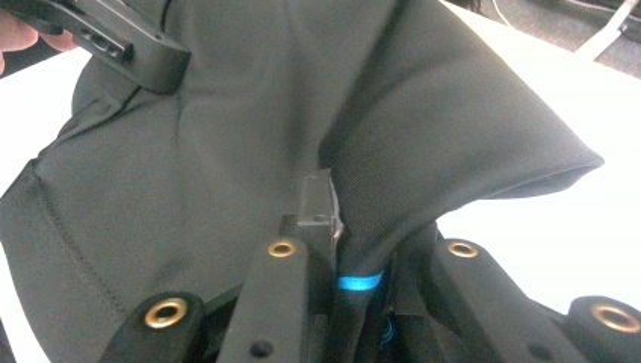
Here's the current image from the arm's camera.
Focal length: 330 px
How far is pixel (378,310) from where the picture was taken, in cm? approx. 7.5 cm
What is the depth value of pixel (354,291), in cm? approx. 7.5 cm
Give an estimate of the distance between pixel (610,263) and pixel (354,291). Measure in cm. approx. 25.4 cm
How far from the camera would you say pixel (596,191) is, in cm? approx. 26.6 cm
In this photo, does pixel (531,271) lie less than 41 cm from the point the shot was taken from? yes
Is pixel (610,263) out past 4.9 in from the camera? yes
